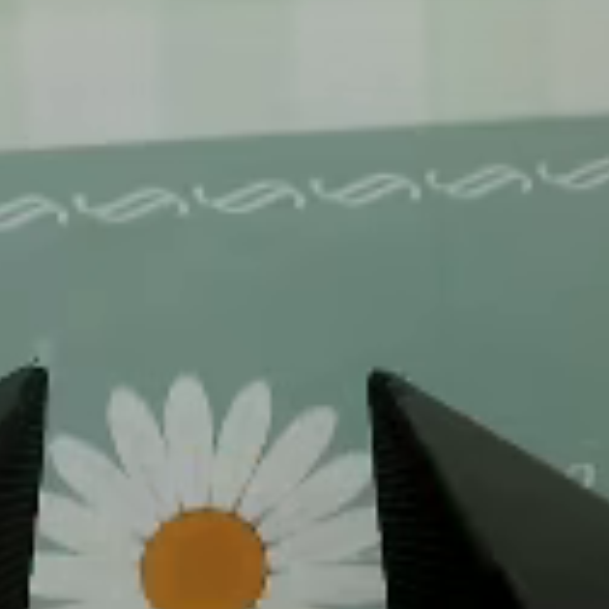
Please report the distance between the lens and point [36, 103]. 32.6 cm from the camera.
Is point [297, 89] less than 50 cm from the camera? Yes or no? yes
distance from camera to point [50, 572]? 34.2 cm from the camera.
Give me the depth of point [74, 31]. 32.5 cm from the camera.
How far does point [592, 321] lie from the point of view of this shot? 36.4 cm or so.
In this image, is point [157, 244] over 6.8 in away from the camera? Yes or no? yes
